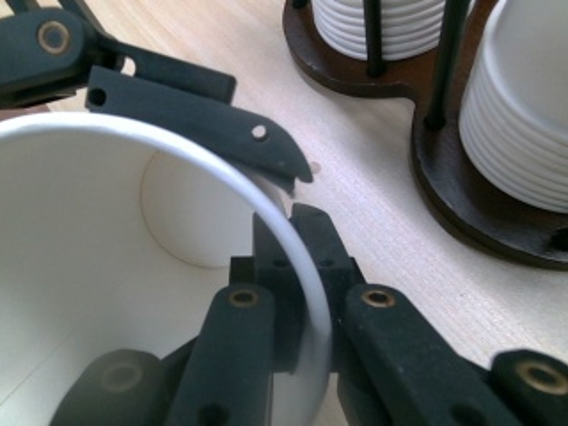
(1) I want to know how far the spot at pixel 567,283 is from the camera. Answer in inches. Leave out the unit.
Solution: 5.7
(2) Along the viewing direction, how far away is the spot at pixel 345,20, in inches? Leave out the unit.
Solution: 6.6
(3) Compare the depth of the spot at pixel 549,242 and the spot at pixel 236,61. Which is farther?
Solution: spot at pixel 236,61
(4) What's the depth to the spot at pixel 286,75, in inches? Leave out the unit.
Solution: 8.1
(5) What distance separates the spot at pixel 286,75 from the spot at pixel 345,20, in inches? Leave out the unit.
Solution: 1.8
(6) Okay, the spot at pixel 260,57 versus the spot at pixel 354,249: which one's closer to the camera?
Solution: spot at pixel 354,249
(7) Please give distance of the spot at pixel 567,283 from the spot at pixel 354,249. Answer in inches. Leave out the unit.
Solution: 3.0
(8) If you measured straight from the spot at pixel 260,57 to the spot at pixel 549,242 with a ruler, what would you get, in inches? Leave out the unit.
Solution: 6.3
